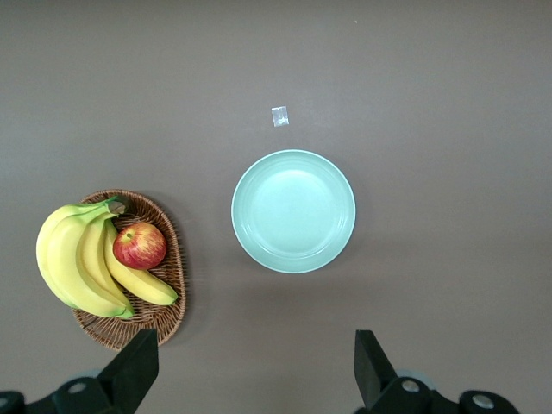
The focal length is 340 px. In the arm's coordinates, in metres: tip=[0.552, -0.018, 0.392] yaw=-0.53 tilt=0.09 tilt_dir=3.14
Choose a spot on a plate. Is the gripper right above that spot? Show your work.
Plate: at (294, 211)
Spot straight below the gripper: (290, 217)
Error right in the image ≈ 0.006 m
Error up in the image ≈ 0.009 m
Image right, in the arm's axes = (cos(yaw), sin(yaw)) = (cos(-0.53), sin(-0.53)) = (0.863, -0.506)
Image up, in the arm's axes = (-sin(yaw), cos(yaw)) = (0.506, 0.863)
Move = error right × image right + error up × image up = 0.006 × (0.863, -0.506) + 0.009 × (0.506, 0.863) = (0.010, 0.005) m
Goal = tip + move = (0.552, -0.018) + (0.010, 0.005) = (0.562, -0.013) m
Distance to move = √(0.010² + 0.005²) = 0.011 m
Lined up (within 0.02 m)? 0.011 < 0.02, so yes
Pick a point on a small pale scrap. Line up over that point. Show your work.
Small pale scrap: at (280, 120)
Spot straight below the gripper: (290, 217)
Error right in the image ≈ -0.014 m
Error up in the image ≈ 0.157 m
Image right, in the arm's axes = (cos(yaw), sin(yaw)) = (cos(-0.53), sin(-0.53)) = (0.863, -0.506)
Image up, in the arm's axes = (-sin(yaw), cos(yaw)) = (0.506, 0.863)
Move = error right × image right + error up × image up = -0.014 × (0.863, -0.506) + 0.157 × (0.506, 0.863) = (0.067, 0.143) m
Goal = tip + move = (0.552, -0.018) + (0.067, 0.143) = (0.619, 0.125) m
Distance to move = √(0.067² + 0.143²) = 0.158 m
Lined up to begin with (within 0.02 m)? 0.158 ≥ 0.02, so no
